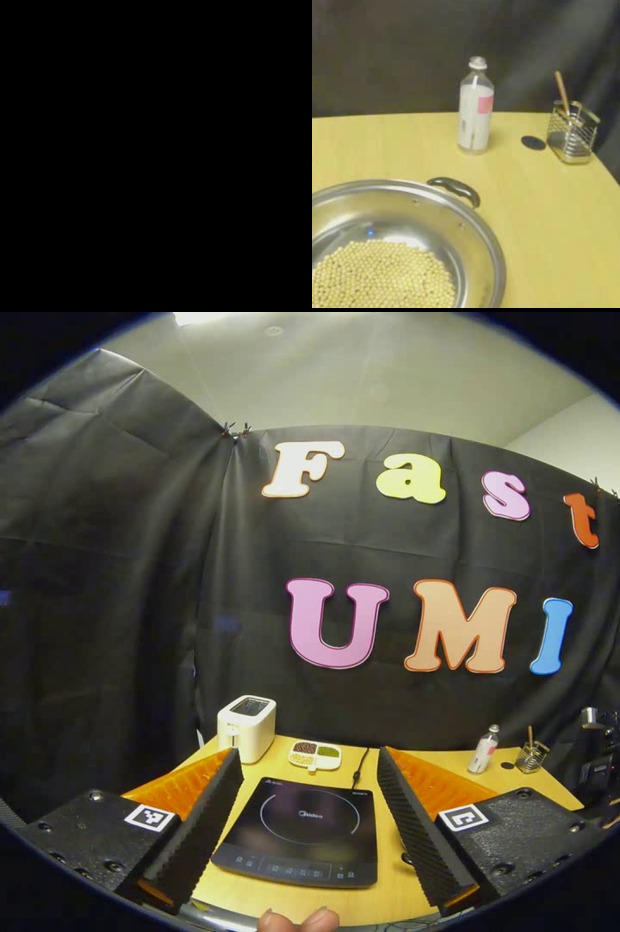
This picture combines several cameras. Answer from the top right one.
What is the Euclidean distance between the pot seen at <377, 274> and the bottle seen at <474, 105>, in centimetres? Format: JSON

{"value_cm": 36.1}

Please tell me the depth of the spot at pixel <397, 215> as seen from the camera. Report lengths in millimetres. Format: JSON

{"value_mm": 410}

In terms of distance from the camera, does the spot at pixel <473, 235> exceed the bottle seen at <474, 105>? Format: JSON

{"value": false}

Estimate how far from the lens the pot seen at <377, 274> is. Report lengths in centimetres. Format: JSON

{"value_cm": 36.2}

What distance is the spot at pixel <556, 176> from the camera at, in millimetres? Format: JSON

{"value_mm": 612}

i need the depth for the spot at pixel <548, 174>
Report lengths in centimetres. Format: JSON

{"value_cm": 61.4}

